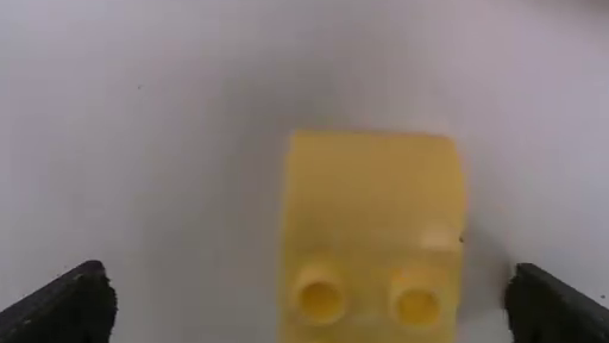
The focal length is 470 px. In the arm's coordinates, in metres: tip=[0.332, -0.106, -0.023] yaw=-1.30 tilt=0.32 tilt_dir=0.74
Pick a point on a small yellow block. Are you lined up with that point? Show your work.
Small yellow block: pixel (372, 200)
Spot straight below the gripper: (307, 288)
Error right in the picture: about 0.013 m
Error up in the picture: about 0.023 m
Picture right, in the arm's axes = (cos(yaw), sin(yaw)) = (cos(-1.30), sin(-1.30)) = (0.267, -0.964)
Picture up, in the arm's axes = (-sin(yaw), cos(yaw)) = (0.964, 0.267)
Move = error right * picture right + error up * picture up = 0.013 * (0.267, -0.964) + 0.023 * (0.964, 0.267) = (0.026, -0.006) m
New position = tip + move = (0.332, -0.106) + (0.026, -0.006) = (0.358, -0.112) m
Distance to move = sqrt(0.026^2 + (-0.006)^2) = 0.027 m
Lined up (within 0.02 m)? 0.027 >= 0.02, so no
